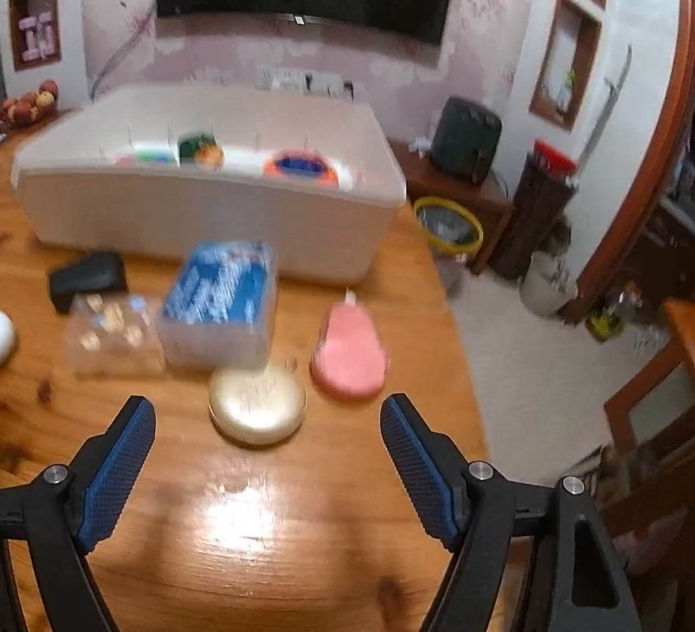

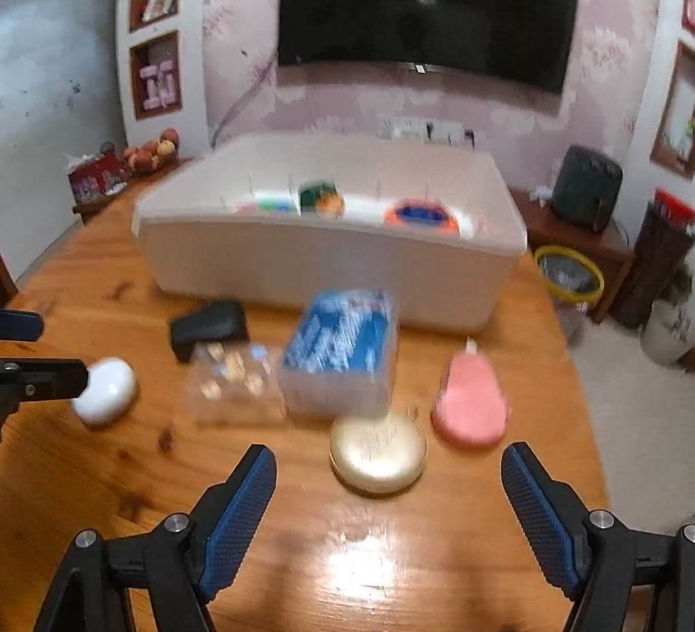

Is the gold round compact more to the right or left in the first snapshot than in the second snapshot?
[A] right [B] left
[B]
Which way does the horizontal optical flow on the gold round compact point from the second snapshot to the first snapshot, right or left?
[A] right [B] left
[B]
